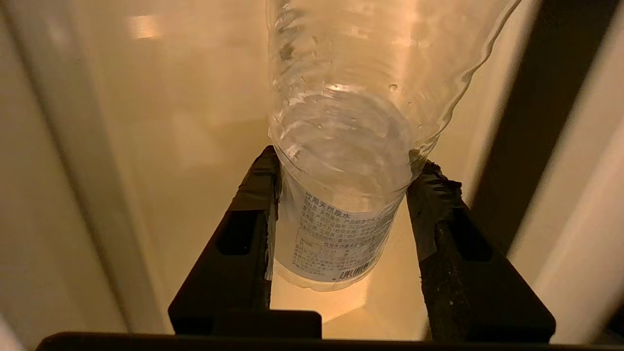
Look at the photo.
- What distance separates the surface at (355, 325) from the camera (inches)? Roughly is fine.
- ~13 inches
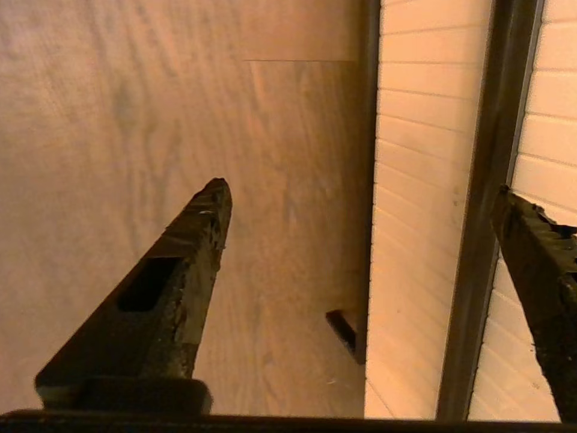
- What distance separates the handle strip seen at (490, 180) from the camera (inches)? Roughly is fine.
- ~8 inches
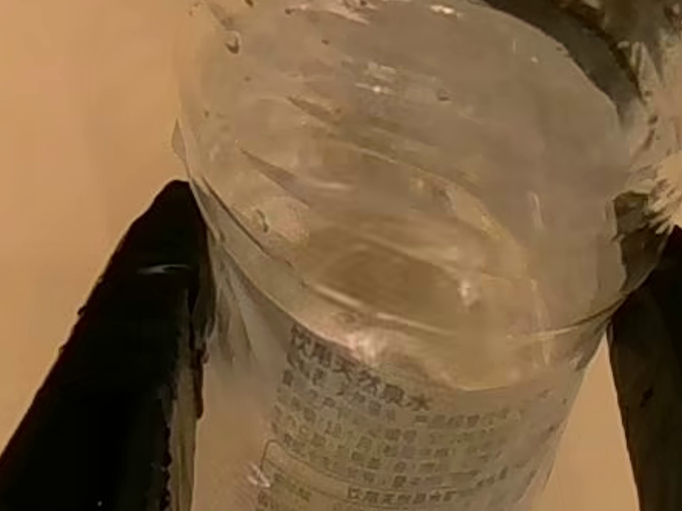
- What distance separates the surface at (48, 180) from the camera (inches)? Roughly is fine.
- ~8 inches
